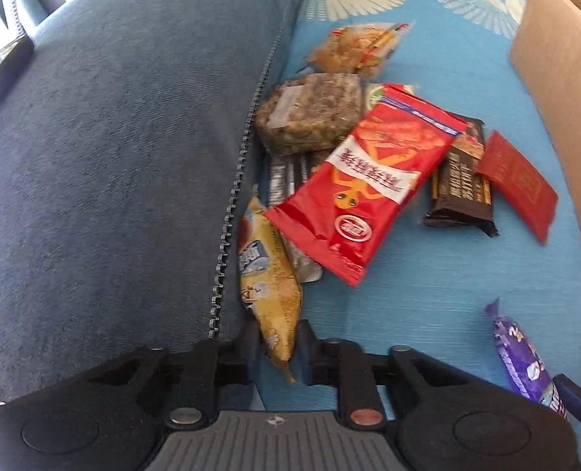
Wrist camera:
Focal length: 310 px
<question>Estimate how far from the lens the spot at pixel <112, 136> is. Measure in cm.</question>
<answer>Around 10.0 cm.</answer>
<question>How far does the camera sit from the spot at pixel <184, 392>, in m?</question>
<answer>Around 0.065 m.</answer>
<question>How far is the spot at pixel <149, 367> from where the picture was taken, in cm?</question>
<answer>Around 7.5 cm.</answer>
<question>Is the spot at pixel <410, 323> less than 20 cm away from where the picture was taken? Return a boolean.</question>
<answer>True</answer>
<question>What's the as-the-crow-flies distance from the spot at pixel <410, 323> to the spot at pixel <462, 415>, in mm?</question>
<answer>Around 129 mm.</answer>
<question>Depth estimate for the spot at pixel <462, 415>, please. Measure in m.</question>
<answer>Around 0.051 m.</answer>
